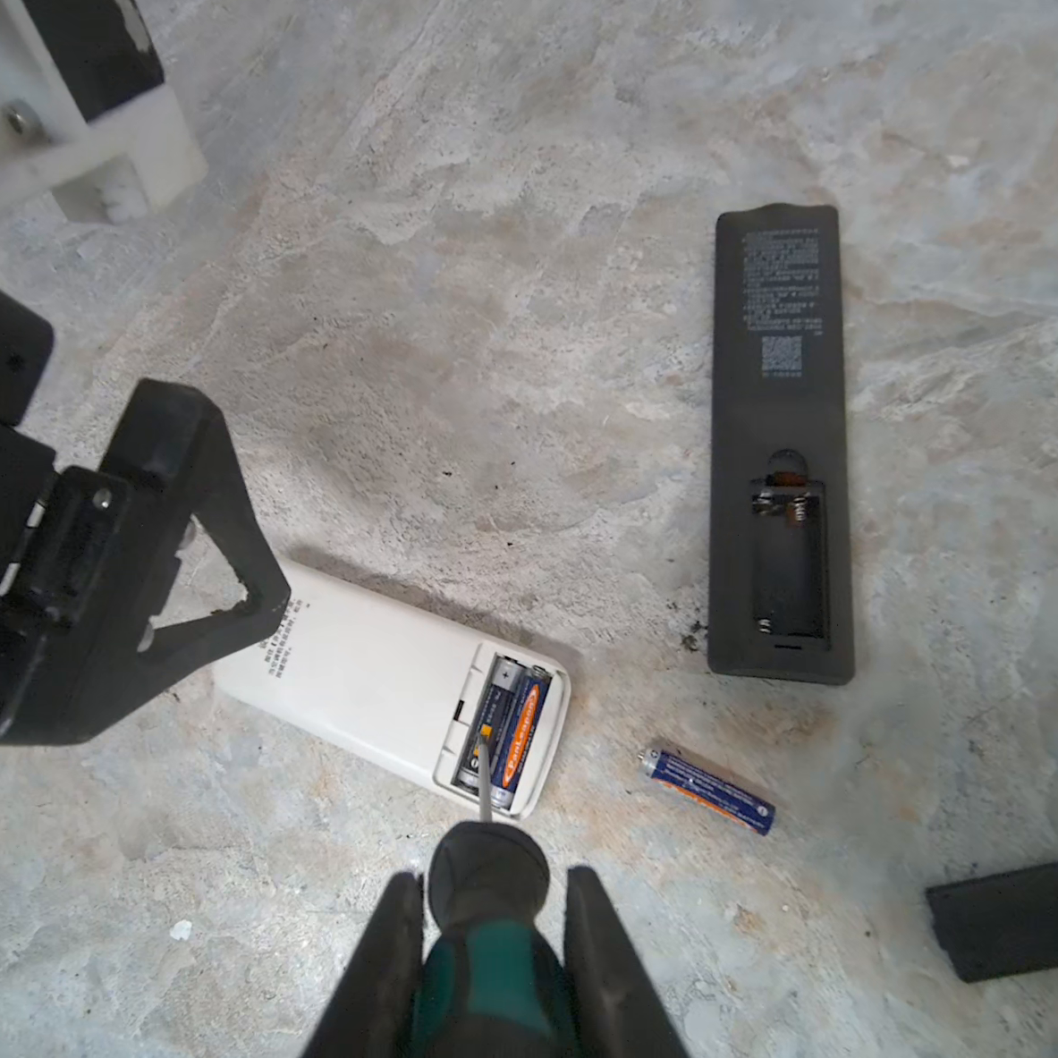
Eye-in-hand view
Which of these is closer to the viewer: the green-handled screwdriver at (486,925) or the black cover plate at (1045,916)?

green-handled screwdriver

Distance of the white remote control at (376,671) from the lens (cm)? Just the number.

22.1

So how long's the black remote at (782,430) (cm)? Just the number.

17.7

